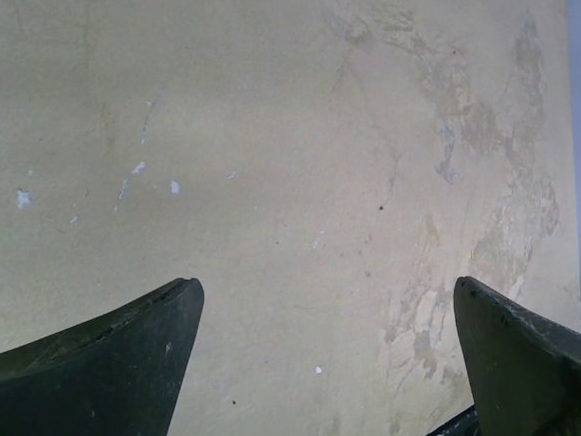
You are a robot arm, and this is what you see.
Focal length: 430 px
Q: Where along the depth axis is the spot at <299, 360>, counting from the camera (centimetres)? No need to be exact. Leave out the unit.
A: 30
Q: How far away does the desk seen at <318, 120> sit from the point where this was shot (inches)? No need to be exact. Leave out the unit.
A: 13
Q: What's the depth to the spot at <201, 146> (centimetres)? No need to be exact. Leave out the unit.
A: 27
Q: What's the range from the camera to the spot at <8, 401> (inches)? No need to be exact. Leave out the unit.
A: 3
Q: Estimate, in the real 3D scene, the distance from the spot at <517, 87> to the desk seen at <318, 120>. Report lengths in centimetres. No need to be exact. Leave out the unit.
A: 34
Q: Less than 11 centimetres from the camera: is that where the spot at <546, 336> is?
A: Yes
